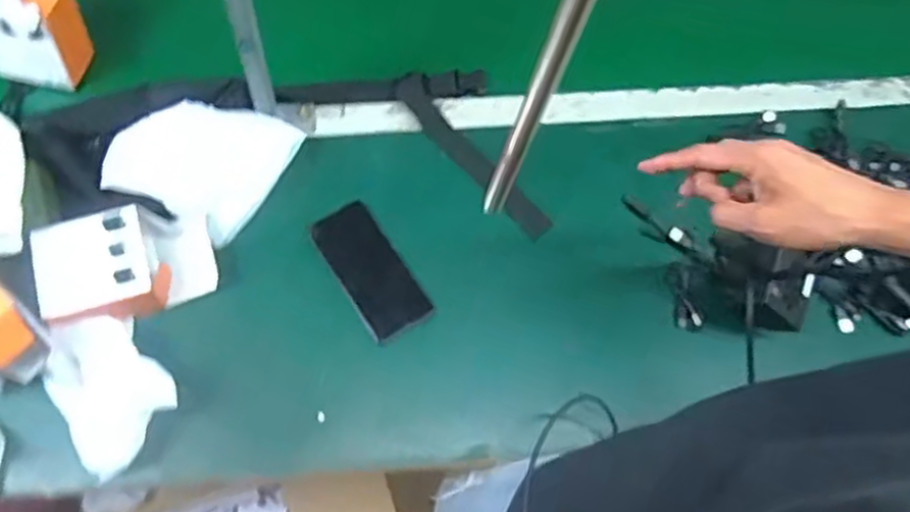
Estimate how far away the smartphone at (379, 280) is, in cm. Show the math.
Edge pixels: (331, 213), (408, 328)
True size across the view ≈ 15.6 cm
Apparent size = sqrt((408 - 331)^2 + (328 - 213)^2) = 138 px
Focal length ≈ 720 px
Depth = focal length * true size / apparent size = 720 * 15.6 / 138 = 81.4 cm
